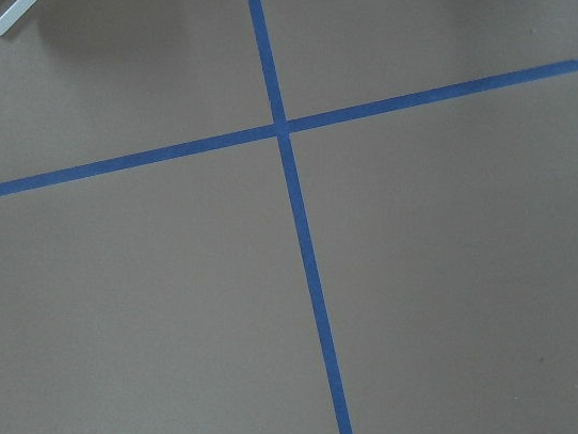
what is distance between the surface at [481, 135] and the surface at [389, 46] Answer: 99 millimeters
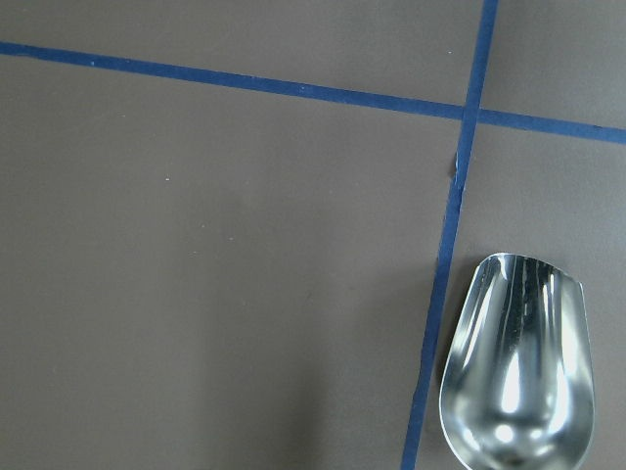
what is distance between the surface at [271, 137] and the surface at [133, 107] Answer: 110 millimeters
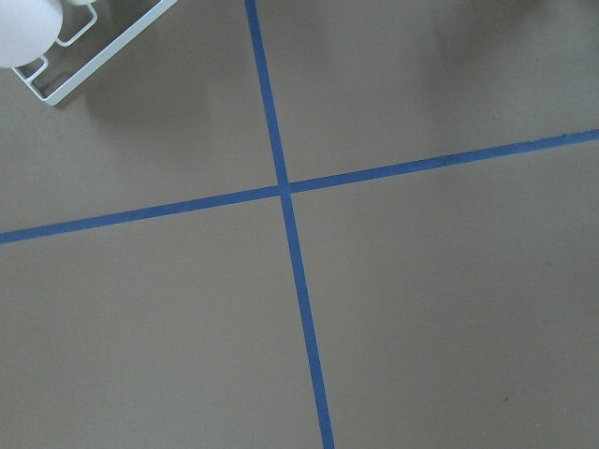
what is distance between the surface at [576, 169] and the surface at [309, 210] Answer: 247 millimeters
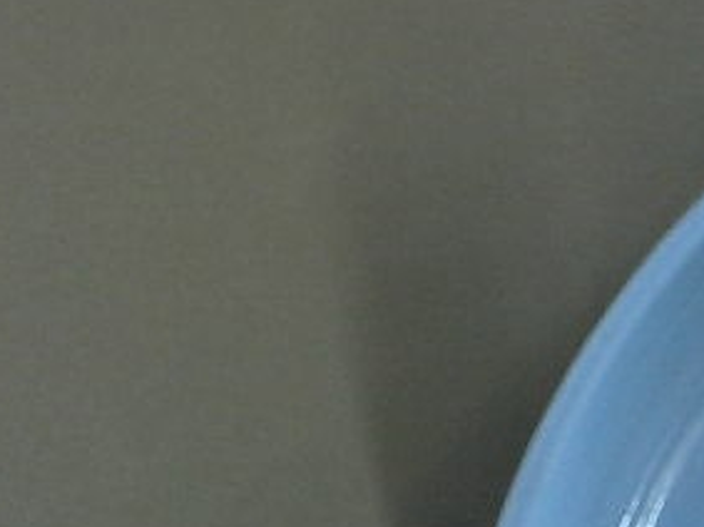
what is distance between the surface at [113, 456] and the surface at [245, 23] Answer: 61 millimeters
